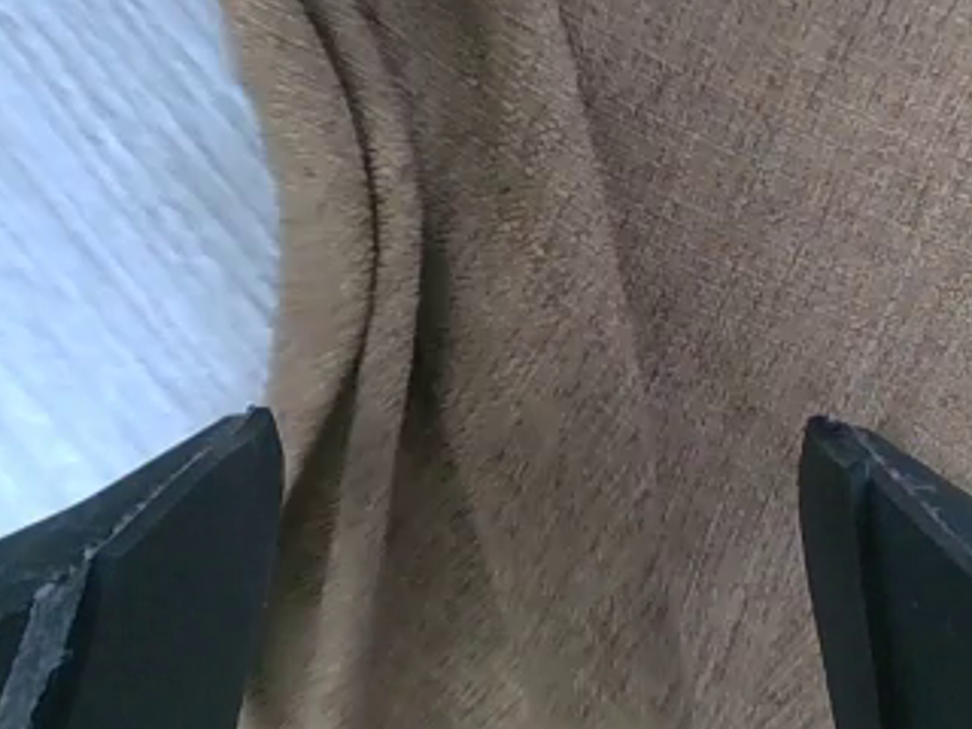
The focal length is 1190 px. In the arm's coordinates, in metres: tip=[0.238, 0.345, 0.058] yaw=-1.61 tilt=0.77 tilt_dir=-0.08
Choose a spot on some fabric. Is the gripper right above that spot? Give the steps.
Fabric: at (955, 19)
Going straight down, the gripper lands at: (537, 416)
Offset right in the picture: about 0.065 m
Offset up in the picture: about 0.061 m
Picture right, in the arm's axes = (cos(yaw), sin(yaw)) = (cos(-1.61), sin(-1.61)) = (-0.039, -0.999)
Picture up, in the arm's axes = (-sin(yaw), cos(yaw)) = (0.999, -0.039)
Move = offset right * picture right + offset up * picture up = 0.065 * (-0.039, -0.999) + 0.061 * (0.999, -0.039) = (0.058, -0.067) m
Target = tip + move = (0.238, 0.345) + (0.058, -0.067) = (0.296, 0.278) m
Distance to move = sqrt(0.058^2 + (-0.067)^2) = 0.089 m
Lined up (within 0.02 m)? 0.089 >= 0.02, so no
